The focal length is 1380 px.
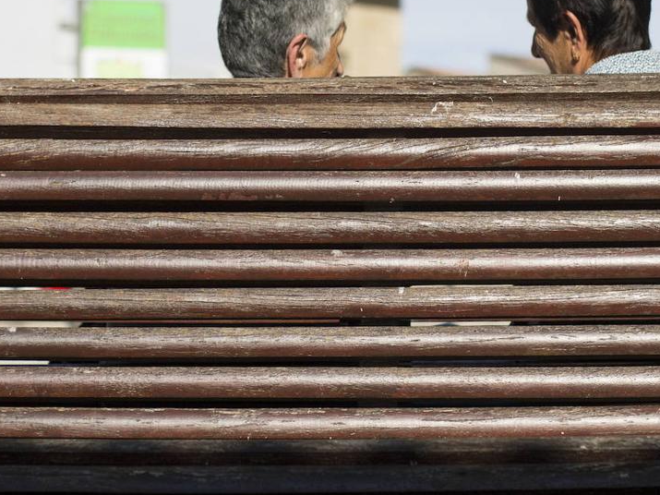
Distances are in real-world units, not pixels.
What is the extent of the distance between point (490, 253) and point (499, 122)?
0.79 feet

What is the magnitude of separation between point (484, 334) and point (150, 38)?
14.8 m

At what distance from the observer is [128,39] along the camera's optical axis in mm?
16807

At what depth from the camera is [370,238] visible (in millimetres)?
2523

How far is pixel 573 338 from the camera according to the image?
8.15 ft

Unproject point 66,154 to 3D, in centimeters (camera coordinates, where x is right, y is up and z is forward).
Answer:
(-48, 17, 256)

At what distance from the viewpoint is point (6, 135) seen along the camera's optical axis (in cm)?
260

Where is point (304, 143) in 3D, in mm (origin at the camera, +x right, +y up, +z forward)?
(-47, 191, 2536)

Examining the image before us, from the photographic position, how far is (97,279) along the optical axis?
256cm

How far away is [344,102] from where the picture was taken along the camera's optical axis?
2.52m

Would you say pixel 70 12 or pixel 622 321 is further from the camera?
pixel 70 12

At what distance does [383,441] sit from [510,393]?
0.81 feet

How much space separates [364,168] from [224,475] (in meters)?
0.61

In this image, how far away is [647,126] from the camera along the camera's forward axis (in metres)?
2.48

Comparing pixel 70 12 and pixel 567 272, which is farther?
pixel 70 12

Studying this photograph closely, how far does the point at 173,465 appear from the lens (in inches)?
99.5

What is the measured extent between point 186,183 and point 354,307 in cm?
39

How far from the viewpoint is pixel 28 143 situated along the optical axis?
2.58m

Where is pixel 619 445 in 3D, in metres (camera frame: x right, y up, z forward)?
(0.52, -0.36, 2.46)

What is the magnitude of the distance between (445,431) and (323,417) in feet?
0.73
